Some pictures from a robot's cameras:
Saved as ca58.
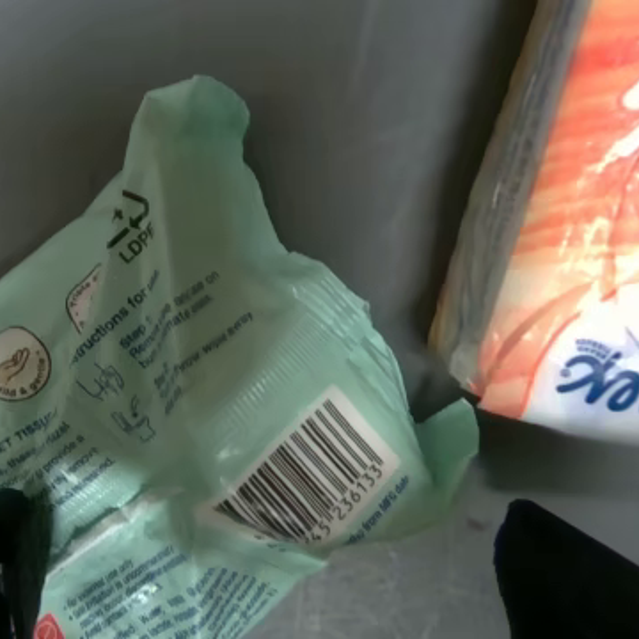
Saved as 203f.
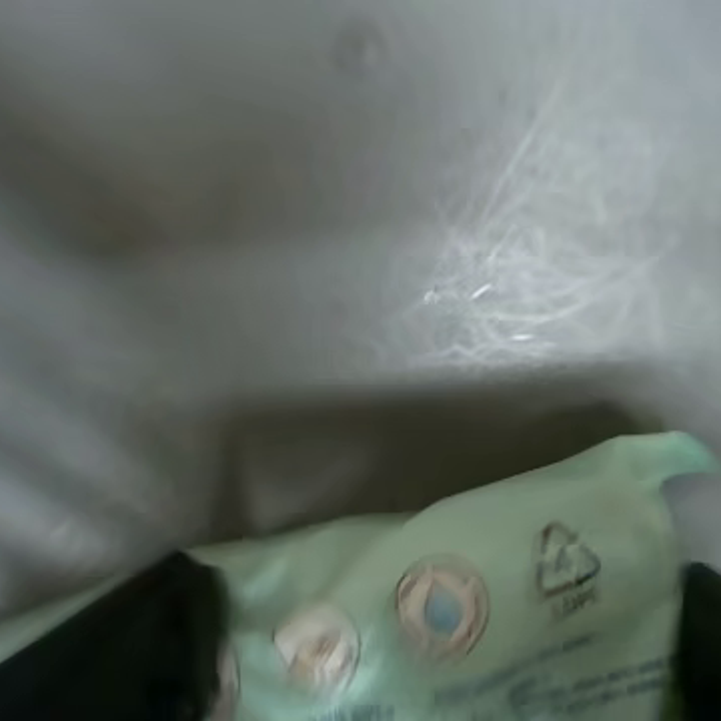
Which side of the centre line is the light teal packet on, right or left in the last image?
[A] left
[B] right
B
